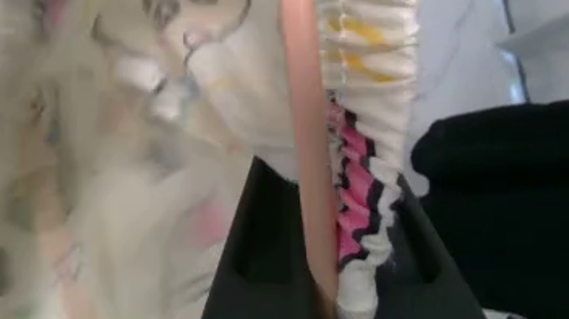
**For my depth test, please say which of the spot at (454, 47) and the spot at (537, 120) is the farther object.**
the spot at (454, 47)

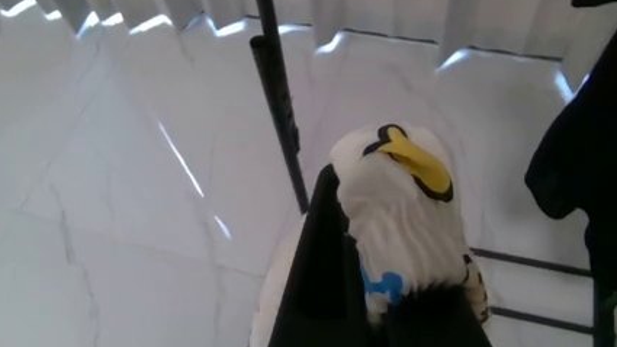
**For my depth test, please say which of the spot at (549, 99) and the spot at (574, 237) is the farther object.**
the spot at (549, 99)

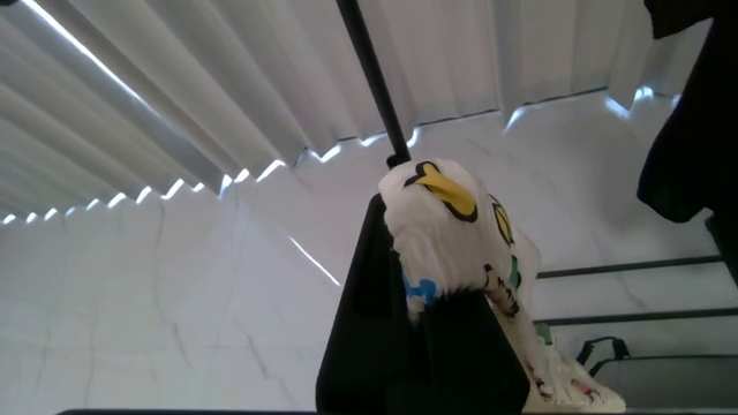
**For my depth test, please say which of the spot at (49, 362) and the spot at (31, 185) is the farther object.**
the spot at (31, 185)

